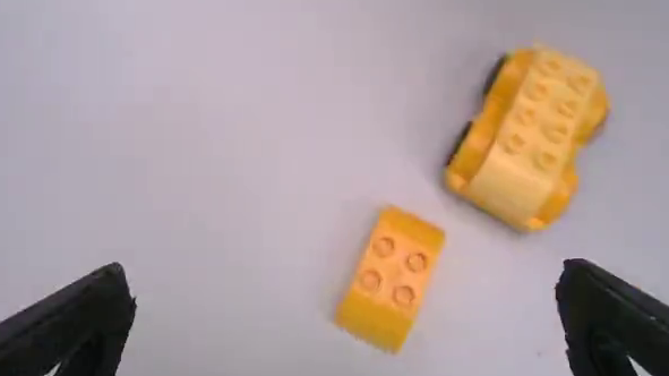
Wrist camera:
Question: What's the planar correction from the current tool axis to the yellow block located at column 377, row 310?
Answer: You'd move 1.4 cm to the right and 8.6 cm down.

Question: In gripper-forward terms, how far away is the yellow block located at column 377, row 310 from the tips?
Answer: That'd be 6.8 cm.

